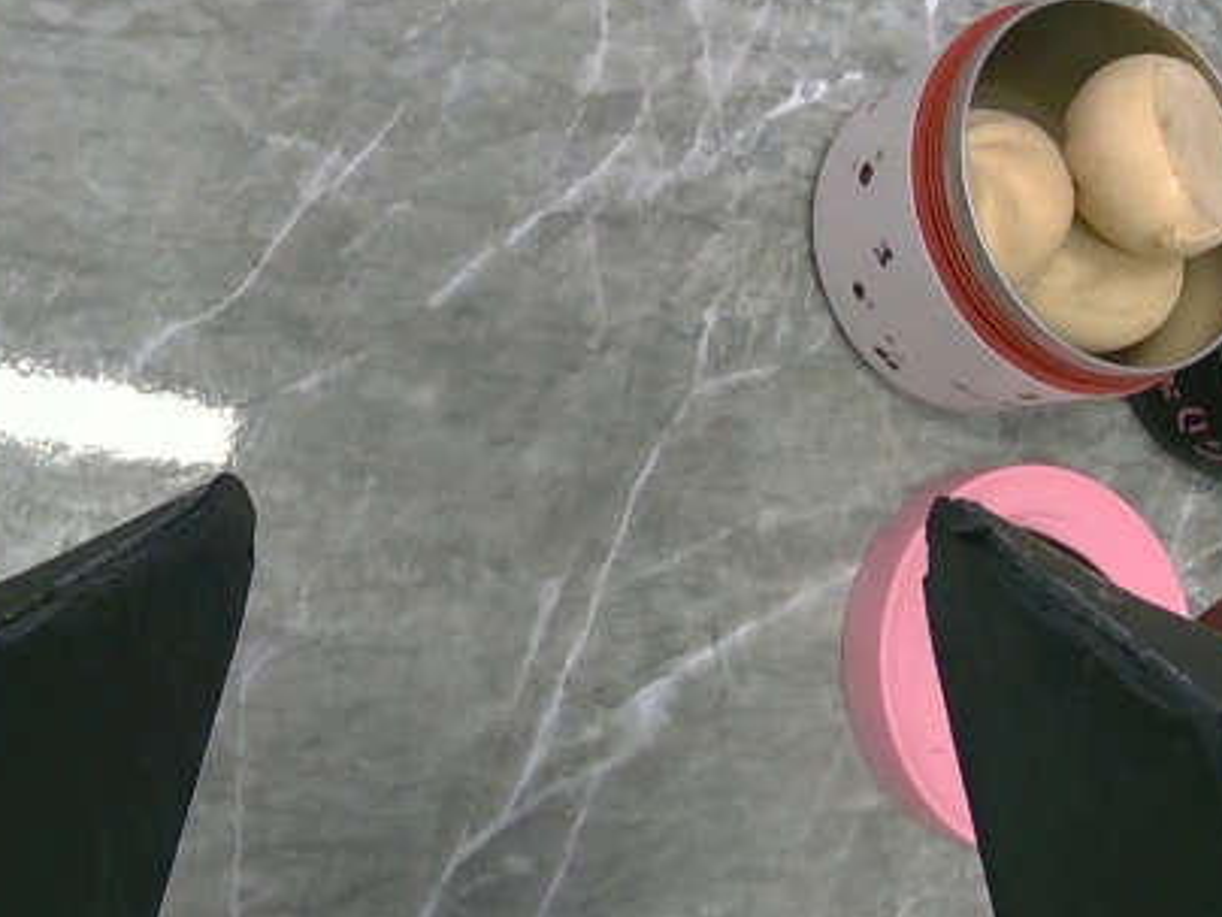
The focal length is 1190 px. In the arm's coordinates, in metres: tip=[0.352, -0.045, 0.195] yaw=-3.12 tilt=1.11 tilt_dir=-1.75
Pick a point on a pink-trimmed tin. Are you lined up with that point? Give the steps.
Pink-trimmed tin: at (921, 295)
Spot straight below the gripper: (352, 561)
Offset right in the picture ≈ 0.144 m
Offset up in the picture ≈ 0.076 m
Picture right, in the arm's axes = (cos(yaw), sin(yaw)) = (cos(-3.12), sin(-3.12)) = (-1.000, -0.022)
Picture up, in the arm's axes = (-sin(yaw), cos(yaw)) = (0.022, -1.000)
Move = offset right × picture right + offset up × picture up = 0.144 × (-1.000, -0.022) + 0.076 × (0.022, -1.000) = (-0.142, -0.079) m
New position = tip + move = (0.352, -0.045) + (-0.142, -0.079) = (0.210, -0.124) m
Length of the move = √((-0.142)² + (-0.079)²) = 0.162 m
Lined up (within 0.02 m)? 0.162 ≥ 0.02, so no
